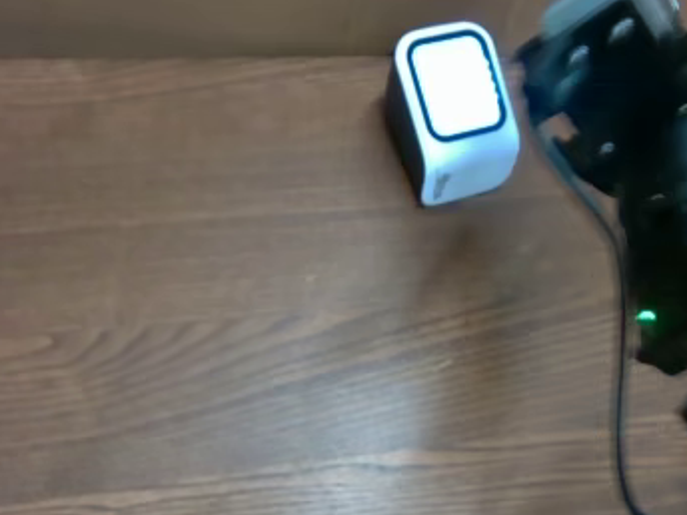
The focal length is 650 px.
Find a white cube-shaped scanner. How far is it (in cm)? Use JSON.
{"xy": [448, 108], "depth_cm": 52.6}
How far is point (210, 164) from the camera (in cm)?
55.5
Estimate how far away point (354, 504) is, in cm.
49.0
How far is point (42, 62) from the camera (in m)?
0.557
